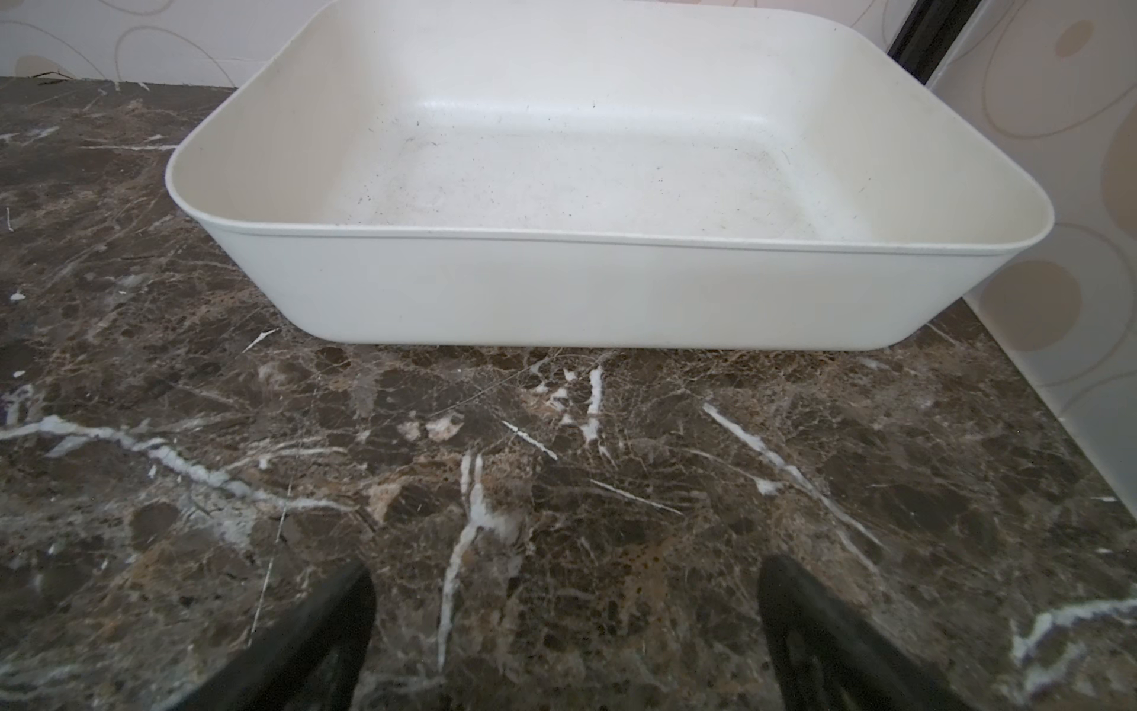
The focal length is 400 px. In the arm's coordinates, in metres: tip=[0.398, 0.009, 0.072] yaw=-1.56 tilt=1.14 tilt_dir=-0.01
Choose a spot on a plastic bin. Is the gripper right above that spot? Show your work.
Plastic bin: pixel (584, 289)
Spot straight below the gripper: (558, 616)
Offset right in the image ≈ 0.008 m
Offset up in the image ≈ 0.101 m
Image right, in the arm's axes = (cos(yaw), sin(yaw)) = (cos(-1.56), sin(-1.56)) = (0.011, -1.000)
Image up, in the arm's axes = (-sin(yaw), cos(yaw)) = (1.000, 0.011)
Move = offset right × image right + offset up × image up = 0.008 × (0.011, -1.000) + 0.101 × (1.000, 0.011) = (0.101, -0.007) m
Target = tip + move = (0.398, 0.009) + (0.101, -0.007) = (0.499, 0.002) m
Length of the move = √(0.101² + (-0.007)²) = 0.101 m
Lined up (within 0.02 m)? 0.101 ≥ 0.02, so no
